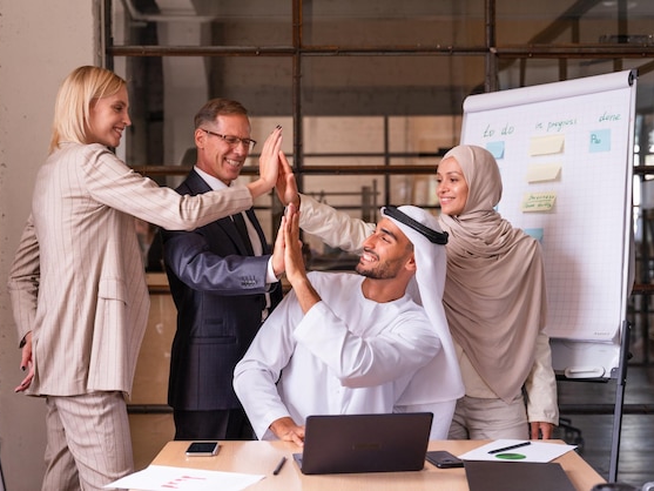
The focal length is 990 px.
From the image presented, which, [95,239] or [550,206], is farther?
[550,206]

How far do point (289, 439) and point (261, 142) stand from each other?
1.80 meters

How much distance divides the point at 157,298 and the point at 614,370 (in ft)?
5.95

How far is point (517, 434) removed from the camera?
310cm

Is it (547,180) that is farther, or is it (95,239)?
(547,180)

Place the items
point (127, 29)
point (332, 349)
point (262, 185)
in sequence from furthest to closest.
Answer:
point (127, 29) → point (262, 185) → point (332, 349)

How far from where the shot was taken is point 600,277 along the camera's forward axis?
3377 mm

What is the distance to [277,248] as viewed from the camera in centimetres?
284

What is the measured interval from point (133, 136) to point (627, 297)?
2047mm

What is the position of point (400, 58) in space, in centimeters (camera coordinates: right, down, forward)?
(31, -78, 415)

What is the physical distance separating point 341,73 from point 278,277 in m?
1.45

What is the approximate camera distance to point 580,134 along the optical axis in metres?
3.53

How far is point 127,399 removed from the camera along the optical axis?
297 centimetres

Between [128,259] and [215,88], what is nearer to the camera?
[128,259]

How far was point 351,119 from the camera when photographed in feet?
13.5

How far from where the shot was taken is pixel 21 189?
12.7ft

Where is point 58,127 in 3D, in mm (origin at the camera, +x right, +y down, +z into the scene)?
(-815, -358, 2996)

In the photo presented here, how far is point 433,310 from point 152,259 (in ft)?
5.34

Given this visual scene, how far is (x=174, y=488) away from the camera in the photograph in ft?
6.61

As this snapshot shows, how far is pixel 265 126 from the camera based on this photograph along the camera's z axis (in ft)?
13.5

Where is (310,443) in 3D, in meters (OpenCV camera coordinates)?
(-0.04, 0.42, 2.12)

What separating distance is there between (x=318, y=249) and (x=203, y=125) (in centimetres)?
104

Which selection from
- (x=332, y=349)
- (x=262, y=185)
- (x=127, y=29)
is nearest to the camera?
(x=332, y=349)
